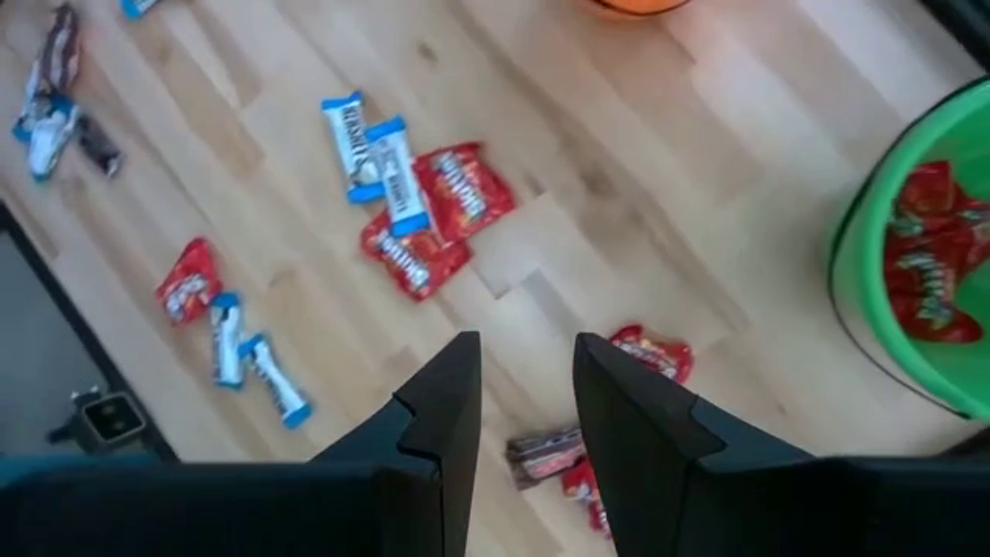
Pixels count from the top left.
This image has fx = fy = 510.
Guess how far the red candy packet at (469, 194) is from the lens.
0.401 metres
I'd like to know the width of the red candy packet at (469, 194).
0.058 metres
